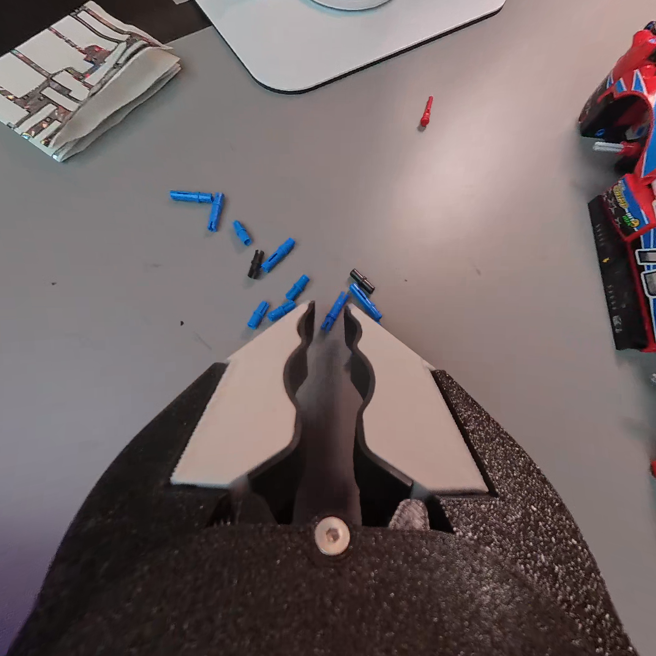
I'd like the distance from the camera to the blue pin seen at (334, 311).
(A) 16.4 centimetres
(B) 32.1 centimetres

A

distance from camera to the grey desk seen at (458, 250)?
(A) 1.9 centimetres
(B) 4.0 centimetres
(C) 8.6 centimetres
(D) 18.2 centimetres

D

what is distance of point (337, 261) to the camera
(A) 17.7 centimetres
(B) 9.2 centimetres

A

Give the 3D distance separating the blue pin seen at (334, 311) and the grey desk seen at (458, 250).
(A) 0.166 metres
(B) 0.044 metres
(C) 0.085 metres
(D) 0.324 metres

C

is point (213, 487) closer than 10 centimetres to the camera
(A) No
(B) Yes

B

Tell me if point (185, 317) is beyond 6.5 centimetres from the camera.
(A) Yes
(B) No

A

